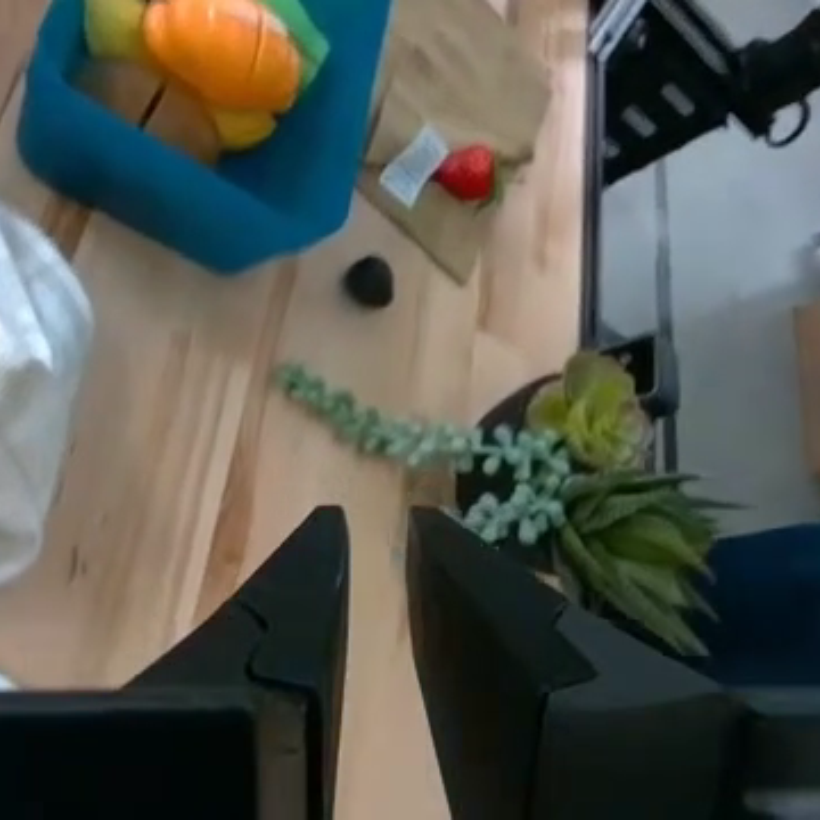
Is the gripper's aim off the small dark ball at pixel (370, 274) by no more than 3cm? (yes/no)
yes
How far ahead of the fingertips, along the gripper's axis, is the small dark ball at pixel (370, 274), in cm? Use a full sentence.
The gripper's remaining advance to be level with the small dark ball at pixel (370, 274) is 27.5cm.
